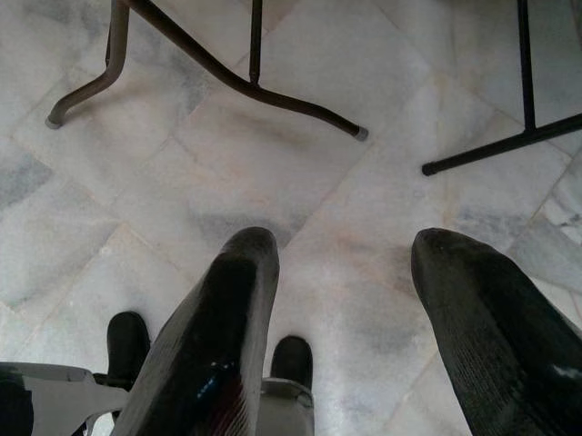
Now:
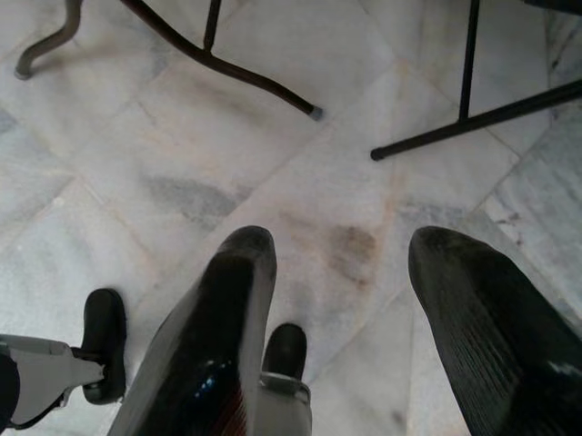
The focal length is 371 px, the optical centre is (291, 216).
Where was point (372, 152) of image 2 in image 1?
[423, 167]
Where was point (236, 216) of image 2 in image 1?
[293, 247]
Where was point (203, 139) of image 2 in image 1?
[248, 171]
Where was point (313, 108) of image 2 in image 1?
[358, 129]
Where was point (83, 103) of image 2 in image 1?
[119, 146]
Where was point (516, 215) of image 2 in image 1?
[576, 216]
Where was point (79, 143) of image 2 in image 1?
[120, 187]
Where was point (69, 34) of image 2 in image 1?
[111, 80]
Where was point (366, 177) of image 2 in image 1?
[419, 194]
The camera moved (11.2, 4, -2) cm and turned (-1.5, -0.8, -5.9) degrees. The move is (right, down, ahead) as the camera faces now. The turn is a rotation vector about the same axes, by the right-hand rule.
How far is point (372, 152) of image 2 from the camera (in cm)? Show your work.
Match in image 1: (423, 167)
Lens distortion: small
With the camera's turn undone = (423, 167) rotated by (1.5, 0.8, 5.9) degrees = (434, 171)
Parallax in x = 434 - 372 = 62 px
Pixels from centre = 434 - 291 = 143 px
Depth = (focal length * move right - pixels from centre * move ahead) / parallax = (371 * 11.2 - 143 * (-2)) / 62 = (4155.2 - (-286)) / 62 = 4441.2 / 62 = 71.6 cm
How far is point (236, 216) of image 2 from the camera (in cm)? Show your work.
Match in image 1: (293, 247)
Lens distortion: small
With the camera's turn undone = (293, 247) rotated by (1.5, 0.8, 5.9) degrees = (295, 238)
Parallax in x = 295 - 236 = 59 px
Pixels from centre = 295 - 291 = 4 px
Depth = (focal length * move right - pixels from centre * move ahead) / parallax = (371 * 11.2 - 4 * (-2)) / 59 = (4155.2 - (-8)) / 59 = 4163.2 / 59 = 70.6 cm
